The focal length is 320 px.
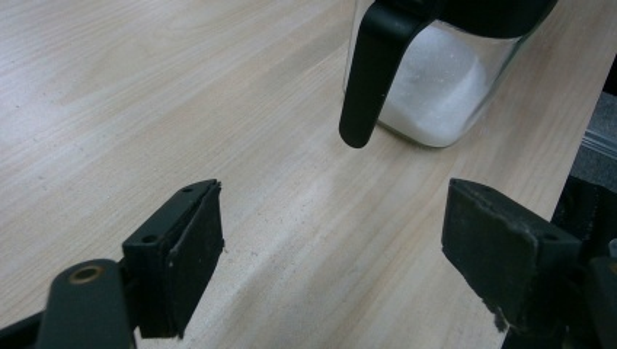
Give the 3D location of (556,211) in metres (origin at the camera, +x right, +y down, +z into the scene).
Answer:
(0.126, 0.019, 0.159)

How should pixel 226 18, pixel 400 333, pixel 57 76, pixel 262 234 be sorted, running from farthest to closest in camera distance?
1. pixel 226 18
2. pixel 57 76
3. pixel 262 234
4. pixel 400 333

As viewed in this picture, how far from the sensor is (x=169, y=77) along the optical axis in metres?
0.20

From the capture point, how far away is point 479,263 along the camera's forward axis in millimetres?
81

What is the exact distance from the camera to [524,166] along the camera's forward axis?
0.17 meters

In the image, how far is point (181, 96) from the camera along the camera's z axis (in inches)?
7.30

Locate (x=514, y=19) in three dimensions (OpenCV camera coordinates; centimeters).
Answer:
(6.9, -5.2, 10.5)

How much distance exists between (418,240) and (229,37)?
7.19 inches

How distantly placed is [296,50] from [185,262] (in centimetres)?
17.9

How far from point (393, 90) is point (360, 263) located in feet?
0.27

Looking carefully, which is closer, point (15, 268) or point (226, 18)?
point (15, 268)

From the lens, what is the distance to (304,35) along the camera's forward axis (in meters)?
0.23

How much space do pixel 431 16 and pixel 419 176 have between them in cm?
7.9

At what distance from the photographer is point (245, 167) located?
15.9 cm

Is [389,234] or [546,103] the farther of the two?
[546,103]

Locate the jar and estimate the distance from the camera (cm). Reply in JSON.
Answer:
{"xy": [437, 93], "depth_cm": 14.4}

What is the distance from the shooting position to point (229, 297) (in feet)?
0.41

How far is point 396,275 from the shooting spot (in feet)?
0.43
